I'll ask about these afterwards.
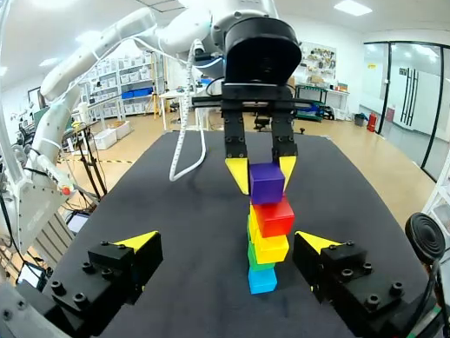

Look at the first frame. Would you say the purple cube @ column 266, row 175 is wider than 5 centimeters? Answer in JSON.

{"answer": false}

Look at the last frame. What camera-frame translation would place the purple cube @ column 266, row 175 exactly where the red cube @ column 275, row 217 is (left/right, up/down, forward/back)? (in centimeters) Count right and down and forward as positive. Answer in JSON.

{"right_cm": 1.1, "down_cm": 4.0, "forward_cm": 0.3}

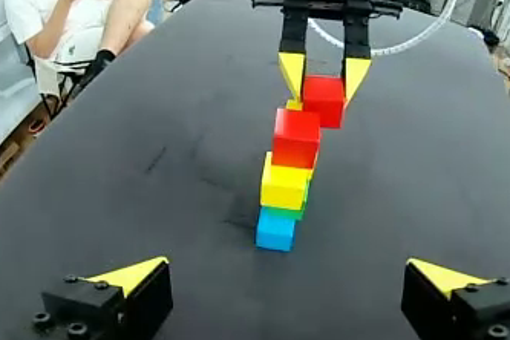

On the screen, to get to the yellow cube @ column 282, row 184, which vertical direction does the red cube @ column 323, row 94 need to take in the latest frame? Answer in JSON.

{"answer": "down"}

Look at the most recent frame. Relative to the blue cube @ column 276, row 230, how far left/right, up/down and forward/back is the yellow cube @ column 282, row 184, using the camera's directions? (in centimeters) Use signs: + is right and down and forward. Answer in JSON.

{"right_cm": 0.5, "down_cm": -4.3, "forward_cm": -4.0}

